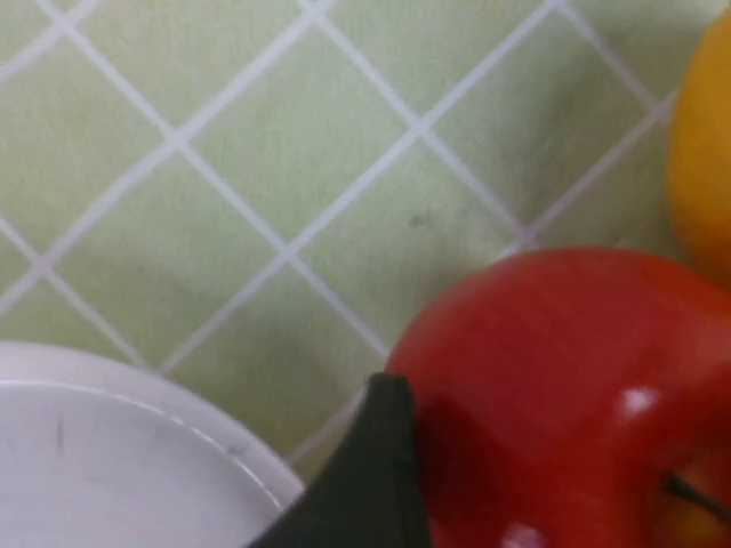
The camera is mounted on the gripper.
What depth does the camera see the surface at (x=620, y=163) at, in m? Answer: ~0.182 meters.
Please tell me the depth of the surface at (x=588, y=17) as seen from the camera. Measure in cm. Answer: ~18.1 centimeters.
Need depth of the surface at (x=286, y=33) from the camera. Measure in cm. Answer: ~17.8 centimeters.
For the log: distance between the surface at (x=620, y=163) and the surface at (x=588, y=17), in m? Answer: ~0.039 meters.
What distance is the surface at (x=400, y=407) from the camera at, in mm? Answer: ~98 millimeters.
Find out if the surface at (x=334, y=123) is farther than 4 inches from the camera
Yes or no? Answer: Yes.
